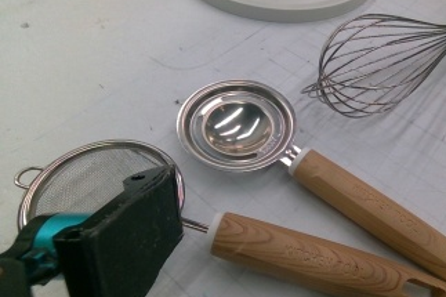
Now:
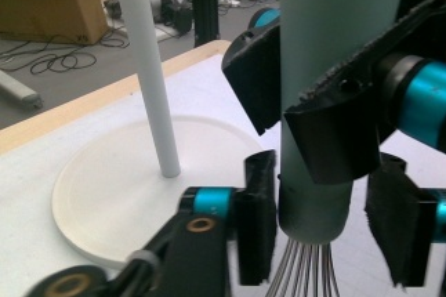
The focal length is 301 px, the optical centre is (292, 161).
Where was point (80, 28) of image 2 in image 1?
out of view
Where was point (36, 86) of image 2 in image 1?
out of view
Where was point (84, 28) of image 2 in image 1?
out of view
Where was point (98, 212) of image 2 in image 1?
out of view
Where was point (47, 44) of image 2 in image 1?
out of view
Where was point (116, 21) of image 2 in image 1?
out of view
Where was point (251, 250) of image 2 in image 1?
moved
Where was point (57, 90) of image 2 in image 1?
out of view
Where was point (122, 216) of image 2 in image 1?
out of view
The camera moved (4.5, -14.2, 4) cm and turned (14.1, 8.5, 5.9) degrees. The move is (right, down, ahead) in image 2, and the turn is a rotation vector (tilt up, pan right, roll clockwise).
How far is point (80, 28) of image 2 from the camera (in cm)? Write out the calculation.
Match in image 1: out of view, so can't triangulate
Depth ≈ 176.5 cm
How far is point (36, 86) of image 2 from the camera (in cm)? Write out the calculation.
Match in image 1: out of view, so can't triangulate
Depth ≈ 144.7 cm
